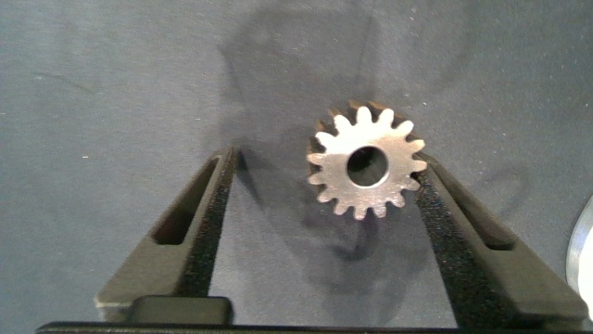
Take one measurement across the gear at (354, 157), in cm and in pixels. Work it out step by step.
Physical span ~ 4.2 cm
Edges: (311, 142), (415, 180)
Span in pixels = sqrt((415 - 311)**2 + (180 - 142)**2) = 111 px
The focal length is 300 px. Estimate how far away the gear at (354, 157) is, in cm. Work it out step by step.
Depth = focal length * physical span / span in pixels = 300 * 4.2 / 111 = 11.4 cm
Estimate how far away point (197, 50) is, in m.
0.12
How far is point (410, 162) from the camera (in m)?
0.11
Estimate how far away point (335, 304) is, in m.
0.16
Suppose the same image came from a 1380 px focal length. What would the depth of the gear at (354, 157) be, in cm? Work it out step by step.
Depth = focal length * physical span / span in pixels = 1380 * 4.2 / 111 = 52.2 cm
